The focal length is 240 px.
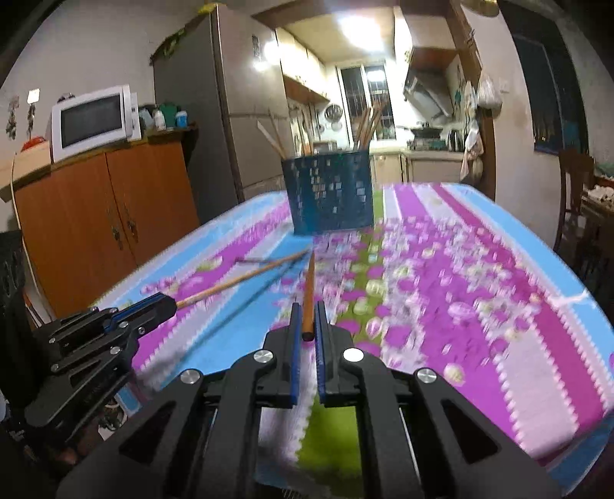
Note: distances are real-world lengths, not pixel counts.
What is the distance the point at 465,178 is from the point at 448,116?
0.920 metres

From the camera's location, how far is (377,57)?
2.549 metres

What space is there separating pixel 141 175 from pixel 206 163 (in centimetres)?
35.5

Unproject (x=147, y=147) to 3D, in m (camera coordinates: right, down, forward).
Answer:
(-0.691, -0.452, 0.757)

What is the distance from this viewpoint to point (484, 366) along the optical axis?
12.7 centimetres

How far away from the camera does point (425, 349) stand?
0.162 metres

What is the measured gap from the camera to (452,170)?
56.75 inches

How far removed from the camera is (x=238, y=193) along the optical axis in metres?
1.036

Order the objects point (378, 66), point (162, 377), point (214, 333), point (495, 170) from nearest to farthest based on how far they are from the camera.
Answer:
point (162, 377) < point (214, 333) < point (495, 170) < point (378, 66)

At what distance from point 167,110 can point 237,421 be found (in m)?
1.218

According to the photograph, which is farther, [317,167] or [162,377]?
[317,167]

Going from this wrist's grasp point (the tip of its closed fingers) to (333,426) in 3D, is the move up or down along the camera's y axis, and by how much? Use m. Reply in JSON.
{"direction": "down", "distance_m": 0.074}

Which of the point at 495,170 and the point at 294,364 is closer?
the point at 294,364

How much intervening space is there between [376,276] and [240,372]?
0.226m

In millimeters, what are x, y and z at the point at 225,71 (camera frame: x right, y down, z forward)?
(-382, -835, 792)

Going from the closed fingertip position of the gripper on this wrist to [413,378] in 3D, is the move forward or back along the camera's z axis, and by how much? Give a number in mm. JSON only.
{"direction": "back", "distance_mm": 63}

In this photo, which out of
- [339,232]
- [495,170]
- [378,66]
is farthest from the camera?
[378,66]

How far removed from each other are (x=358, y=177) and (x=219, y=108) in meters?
0.898

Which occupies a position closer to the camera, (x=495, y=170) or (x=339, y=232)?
(x=339, y=232)

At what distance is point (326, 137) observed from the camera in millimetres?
3399

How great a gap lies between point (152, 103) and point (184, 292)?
4.780ft

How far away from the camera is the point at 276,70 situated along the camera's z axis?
113.6 cm

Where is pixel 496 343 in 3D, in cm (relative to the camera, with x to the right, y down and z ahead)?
(15.8, 7.6, 14.0)

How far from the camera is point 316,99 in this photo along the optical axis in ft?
9.654

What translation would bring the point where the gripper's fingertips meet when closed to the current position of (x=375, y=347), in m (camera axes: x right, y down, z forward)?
(0.053, 0.040, 0.047)

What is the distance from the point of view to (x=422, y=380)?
6.3 centimetres

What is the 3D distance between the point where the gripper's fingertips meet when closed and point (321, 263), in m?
0.194
